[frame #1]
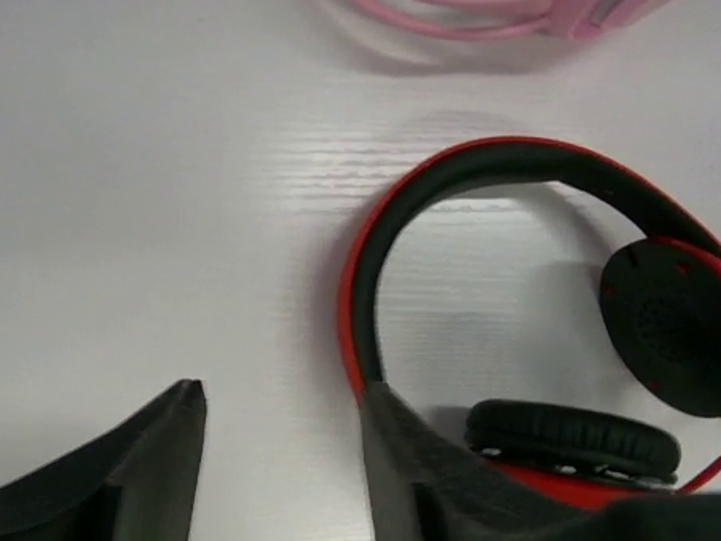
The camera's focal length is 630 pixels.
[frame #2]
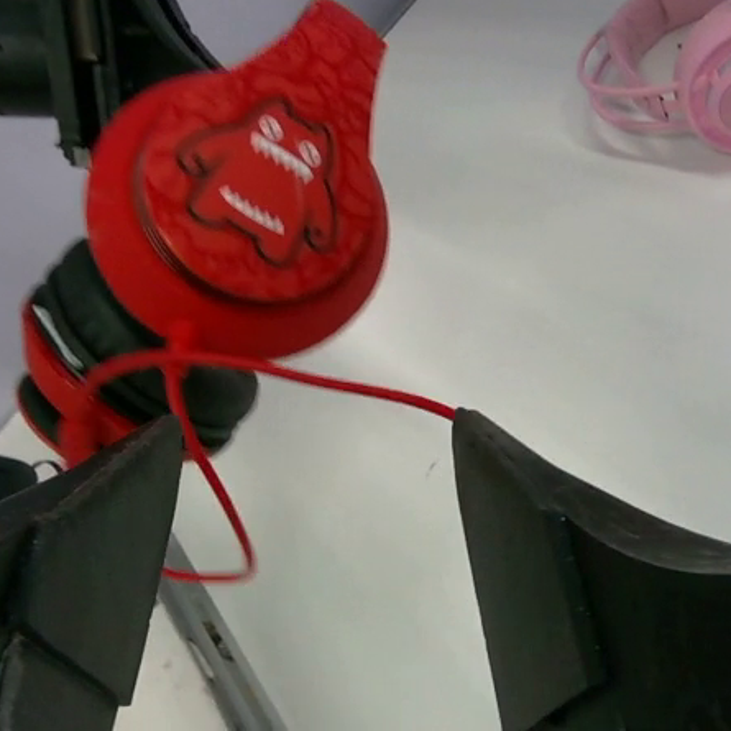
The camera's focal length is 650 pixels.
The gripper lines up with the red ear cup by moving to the left.
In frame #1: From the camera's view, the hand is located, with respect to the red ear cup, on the left.
